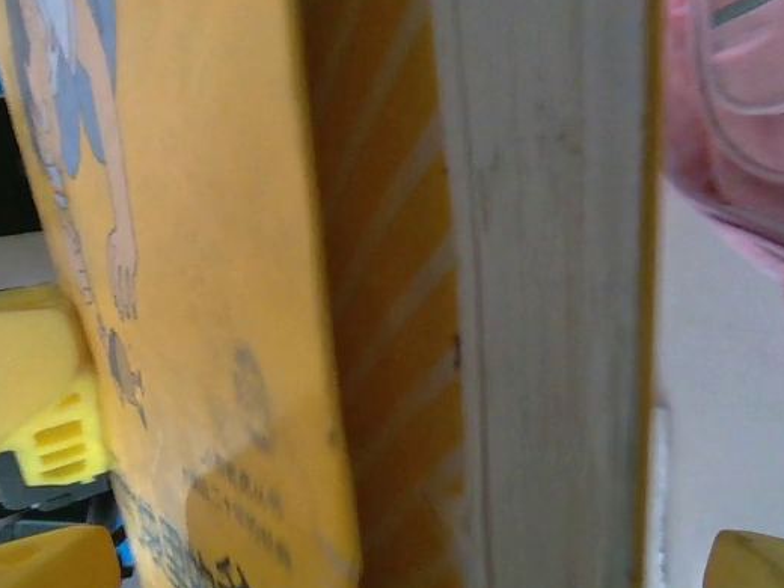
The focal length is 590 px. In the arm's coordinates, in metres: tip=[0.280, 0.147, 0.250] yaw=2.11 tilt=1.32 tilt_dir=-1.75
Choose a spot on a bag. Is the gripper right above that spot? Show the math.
Bag: pixel (783, 163)
Going straight down, the gripper lands: right of the picture
Gap right in the picture ≈ -0.057 m
Gap up in the picture ≈ 0.131 m
Picture right, in the arm's axes = (cos(yaw), sin(yaw)) = (cos(2.11), sin(2.11)) = (-0.513, 0.858)
Picture up, in the arm's axes = (-sin(yaw), cos(yaw)) = (-0.858, -0.513)
Move = gap right · picture right + gap up · picture up = -0.057 · (-0.513, 0.858) + 0.131 · (-0.858, -0.513) = (-0.083, -0.116) m
New position = tip + move = (0.280, 0.147) + (-0.083, -0.116) = (0.197, 0.031) m
Distance to move = √((-0.083)² + (-0.116)²) = 0.143 m
Lined up (within 0.02 m)? 0.143 ≥ 0.02, so no
